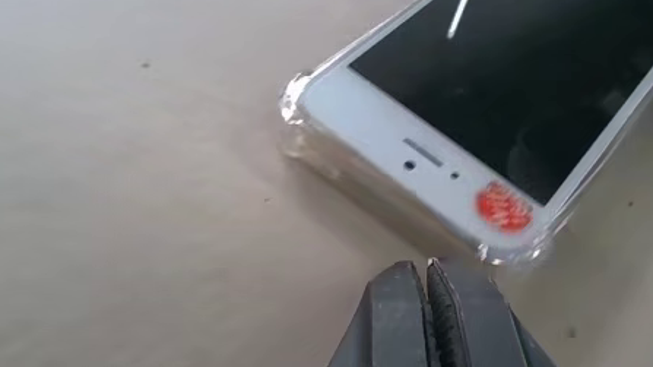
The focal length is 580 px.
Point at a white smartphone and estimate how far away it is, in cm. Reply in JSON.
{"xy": [491, 97], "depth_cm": 12.7}
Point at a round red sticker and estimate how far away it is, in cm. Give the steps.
Pixel: (501, 206)
Edges: (479, 191), (525, 226)
Size in the image = √((525 - 479)² + (226 - 191)²) = 58 px
Actual size ≈ 1.1 cm
Distance = focal length × actual size / size in the image = 580 × 1.1 / 58 = 11.0 cm
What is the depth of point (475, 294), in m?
0.078
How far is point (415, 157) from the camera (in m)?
0.116
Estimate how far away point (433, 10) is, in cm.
13.7
